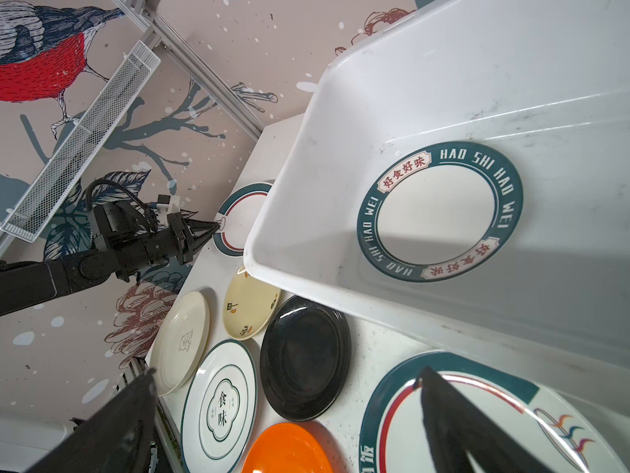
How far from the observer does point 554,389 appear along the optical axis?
4.67 inches

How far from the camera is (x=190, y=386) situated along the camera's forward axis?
1.499 feet

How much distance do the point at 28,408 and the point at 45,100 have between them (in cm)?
64.6

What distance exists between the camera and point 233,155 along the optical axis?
0.826 metres

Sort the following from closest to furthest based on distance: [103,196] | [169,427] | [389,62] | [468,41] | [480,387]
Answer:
[480,387], [468,41], [389,62], [169,427], [103,196]

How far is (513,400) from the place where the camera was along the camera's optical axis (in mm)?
226

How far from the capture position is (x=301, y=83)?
0.643 meters

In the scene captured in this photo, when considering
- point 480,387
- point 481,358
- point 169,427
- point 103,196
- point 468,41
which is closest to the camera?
point 481,358

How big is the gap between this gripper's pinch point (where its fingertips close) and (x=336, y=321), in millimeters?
253

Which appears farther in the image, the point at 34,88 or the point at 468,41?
the point at 34,88

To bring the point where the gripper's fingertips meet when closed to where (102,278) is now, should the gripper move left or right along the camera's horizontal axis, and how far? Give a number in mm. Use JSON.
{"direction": "left", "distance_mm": 349}

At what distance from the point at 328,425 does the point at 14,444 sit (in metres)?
0.406

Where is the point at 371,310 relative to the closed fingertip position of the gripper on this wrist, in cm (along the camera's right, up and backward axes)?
(4.6, 0.4, -8.2)

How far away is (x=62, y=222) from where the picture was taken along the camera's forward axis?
1.807 feet

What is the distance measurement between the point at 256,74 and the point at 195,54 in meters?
0.187

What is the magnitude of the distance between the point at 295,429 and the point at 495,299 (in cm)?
24.9

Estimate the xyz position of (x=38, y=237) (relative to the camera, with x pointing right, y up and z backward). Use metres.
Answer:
(-0.613, -0.001, -0.525)

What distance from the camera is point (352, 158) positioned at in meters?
0.408

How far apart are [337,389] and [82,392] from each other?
0.709 m

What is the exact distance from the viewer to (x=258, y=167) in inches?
28.52

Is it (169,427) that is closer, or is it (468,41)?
(468,41)

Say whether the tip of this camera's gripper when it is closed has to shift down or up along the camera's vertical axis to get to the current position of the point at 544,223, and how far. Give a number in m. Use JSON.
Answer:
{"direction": "up", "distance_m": 0.061}

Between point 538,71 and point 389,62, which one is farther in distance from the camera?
point 389,62

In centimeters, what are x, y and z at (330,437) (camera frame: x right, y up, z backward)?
(1.5, -20.8, -29.9)

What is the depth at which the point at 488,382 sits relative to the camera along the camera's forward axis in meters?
0.237

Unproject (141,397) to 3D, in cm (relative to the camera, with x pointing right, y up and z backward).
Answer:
(-5.5, -4.7, -7.9)

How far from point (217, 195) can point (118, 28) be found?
443mm
